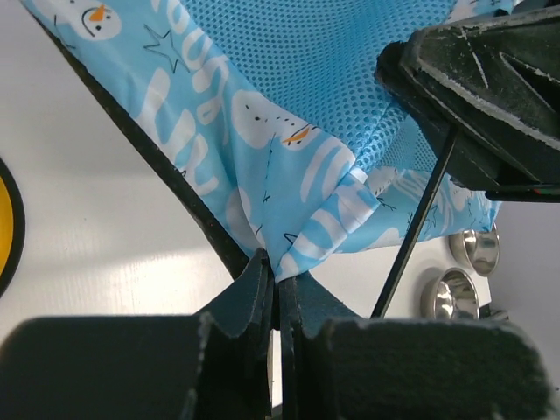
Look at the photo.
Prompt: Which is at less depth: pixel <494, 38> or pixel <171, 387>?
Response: Pixel <171, 387>, it seems.

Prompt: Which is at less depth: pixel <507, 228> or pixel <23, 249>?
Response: Pixel <23, 249>, it seems.

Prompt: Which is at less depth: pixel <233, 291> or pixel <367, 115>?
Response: Pixel <233, 291>, it seems.

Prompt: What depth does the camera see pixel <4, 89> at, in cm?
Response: Approximately 29.5 cm.

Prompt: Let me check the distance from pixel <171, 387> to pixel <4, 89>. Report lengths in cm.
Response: My estimate is 37.3 cm.

